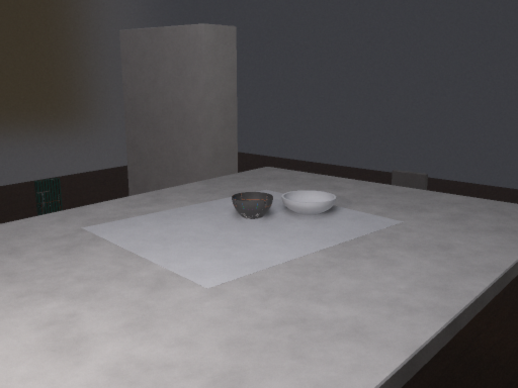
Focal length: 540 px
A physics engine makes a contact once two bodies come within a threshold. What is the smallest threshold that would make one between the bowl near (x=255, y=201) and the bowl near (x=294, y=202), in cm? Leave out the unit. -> 3
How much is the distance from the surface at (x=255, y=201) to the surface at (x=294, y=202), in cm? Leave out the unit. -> 9
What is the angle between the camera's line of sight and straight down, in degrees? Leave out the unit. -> 77
